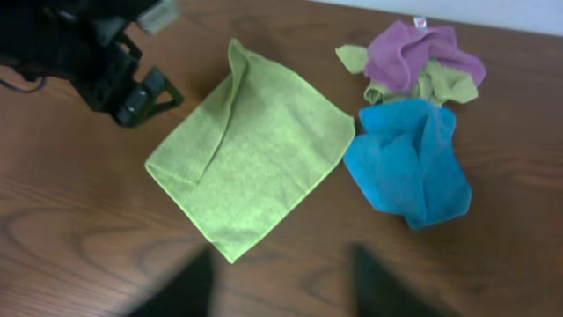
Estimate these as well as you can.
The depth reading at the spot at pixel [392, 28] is 550 mm.
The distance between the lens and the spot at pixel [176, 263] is 392 mm.
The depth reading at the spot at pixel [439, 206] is 417 mm.
